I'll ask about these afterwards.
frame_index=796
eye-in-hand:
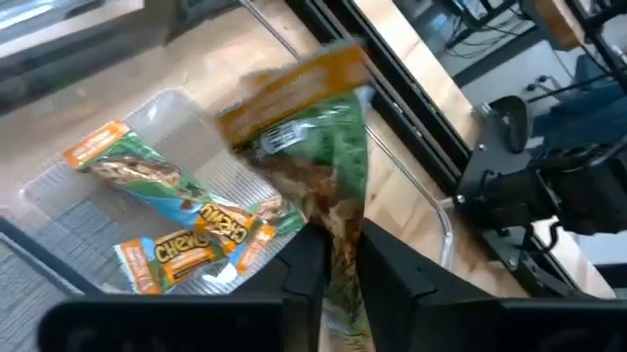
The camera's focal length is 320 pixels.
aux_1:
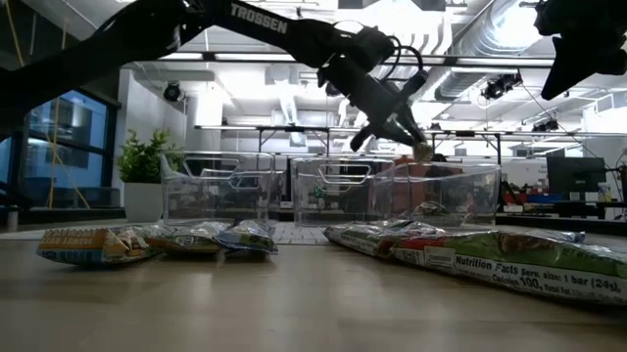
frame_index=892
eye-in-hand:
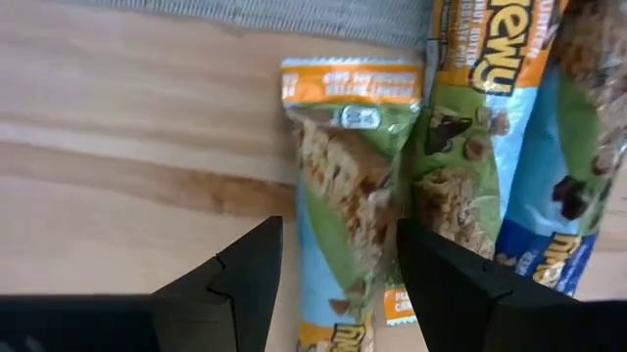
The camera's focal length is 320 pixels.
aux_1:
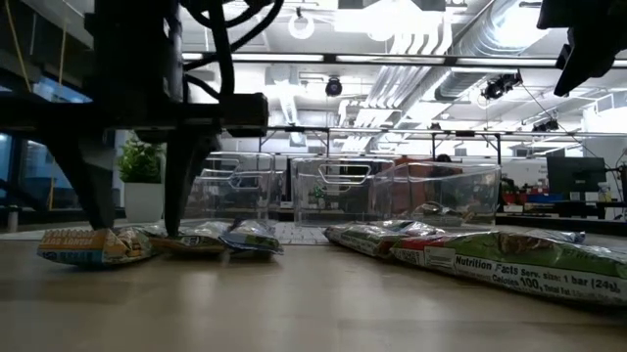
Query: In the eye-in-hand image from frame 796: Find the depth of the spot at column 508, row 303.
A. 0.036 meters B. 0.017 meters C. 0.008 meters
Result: A. 0.036 meters
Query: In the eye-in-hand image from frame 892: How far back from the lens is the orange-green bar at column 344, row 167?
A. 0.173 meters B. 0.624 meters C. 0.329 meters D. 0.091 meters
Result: D. 0.091 meters
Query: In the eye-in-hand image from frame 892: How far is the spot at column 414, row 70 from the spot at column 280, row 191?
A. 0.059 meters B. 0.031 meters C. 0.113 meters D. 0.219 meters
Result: A. 0.059 meters
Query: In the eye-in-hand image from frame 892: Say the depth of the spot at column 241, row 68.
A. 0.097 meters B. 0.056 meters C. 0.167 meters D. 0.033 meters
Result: A. 0.097 meters
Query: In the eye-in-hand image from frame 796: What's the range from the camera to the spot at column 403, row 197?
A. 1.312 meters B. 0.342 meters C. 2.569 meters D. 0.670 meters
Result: B. 0.342 meters
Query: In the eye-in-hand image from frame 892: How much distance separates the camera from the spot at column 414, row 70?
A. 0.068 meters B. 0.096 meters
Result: B. 0.096 meters
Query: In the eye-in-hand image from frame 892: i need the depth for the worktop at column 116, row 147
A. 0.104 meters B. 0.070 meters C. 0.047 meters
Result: A. 0.104 meters
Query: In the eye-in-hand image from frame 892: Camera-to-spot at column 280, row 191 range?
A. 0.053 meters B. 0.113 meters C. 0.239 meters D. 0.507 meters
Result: B. 0.113 meters
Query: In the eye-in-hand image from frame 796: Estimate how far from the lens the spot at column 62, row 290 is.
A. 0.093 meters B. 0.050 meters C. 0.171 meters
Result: C. 0.171 meters
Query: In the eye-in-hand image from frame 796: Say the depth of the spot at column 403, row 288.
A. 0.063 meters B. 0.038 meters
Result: A. 0.063 meters
